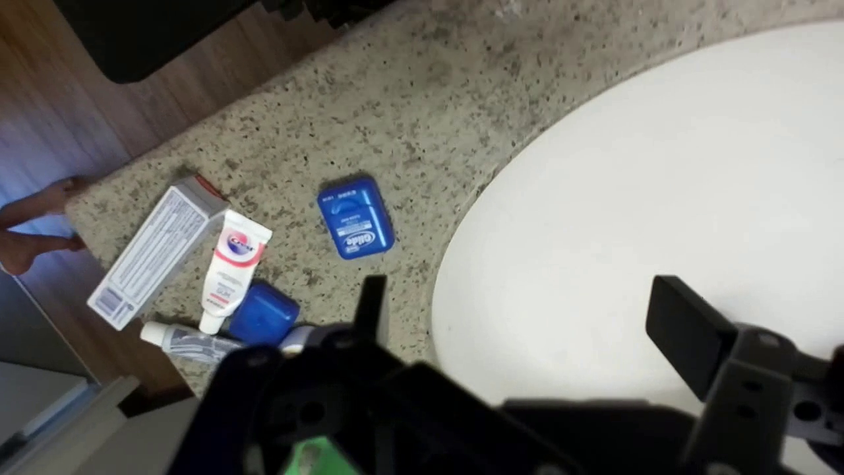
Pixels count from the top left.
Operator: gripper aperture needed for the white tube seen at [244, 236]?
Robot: My estimate is 34 millimeters.
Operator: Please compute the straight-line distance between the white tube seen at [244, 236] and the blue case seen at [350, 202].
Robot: It's about 94 millimeters.
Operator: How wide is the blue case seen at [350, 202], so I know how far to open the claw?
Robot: roughly 42 millimeters
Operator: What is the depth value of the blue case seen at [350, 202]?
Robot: The depth is 329 millimeters.
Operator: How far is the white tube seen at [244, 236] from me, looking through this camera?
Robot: I'd say 364 millimeters.
